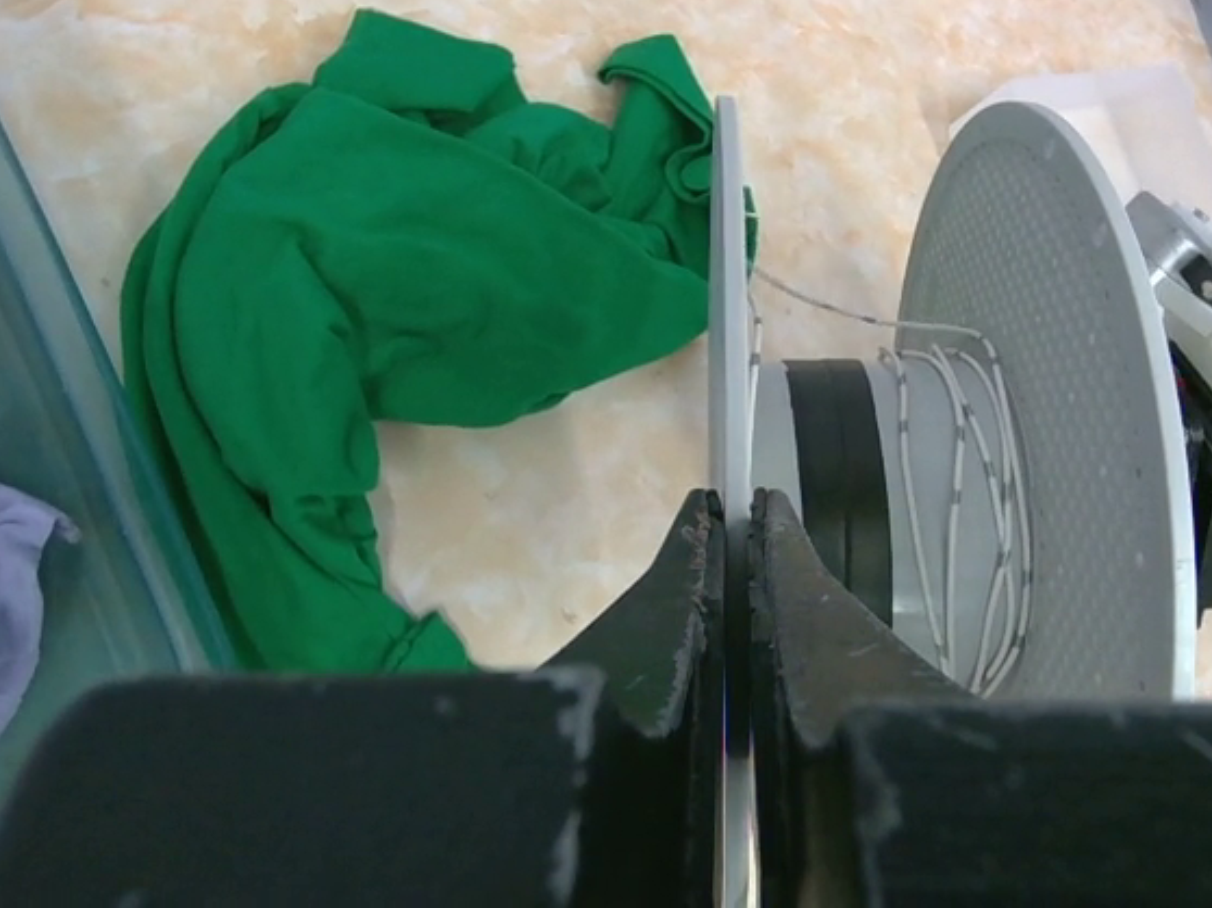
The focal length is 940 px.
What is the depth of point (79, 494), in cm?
31.4
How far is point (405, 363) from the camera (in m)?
0.37
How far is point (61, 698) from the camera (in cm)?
32.3
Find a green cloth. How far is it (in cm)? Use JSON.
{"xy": [413, 281], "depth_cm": 36.2}
